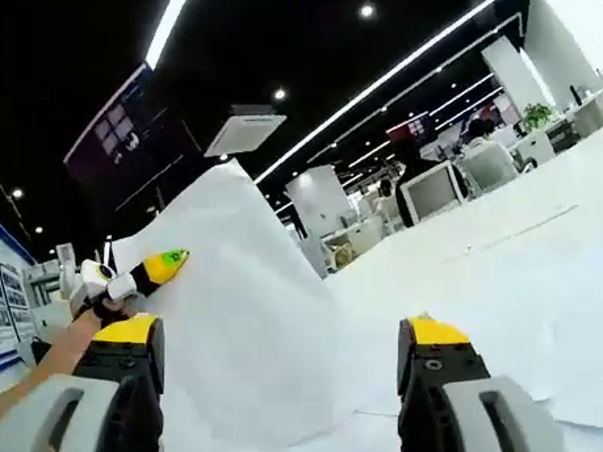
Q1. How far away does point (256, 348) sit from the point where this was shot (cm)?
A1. 22 cm

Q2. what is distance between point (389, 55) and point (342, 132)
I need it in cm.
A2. 198 cm

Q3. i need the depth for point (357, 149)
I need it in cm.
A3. 578 cm

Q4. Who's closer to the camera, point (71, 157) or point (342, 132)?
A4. point (71, 157)

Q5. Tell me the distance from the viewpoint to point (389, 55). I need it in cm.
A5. 363 cm

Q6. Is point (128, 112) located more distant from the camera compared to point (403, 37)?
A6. no

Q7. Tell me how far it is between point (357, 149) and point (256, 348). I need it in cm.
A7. 598 cm

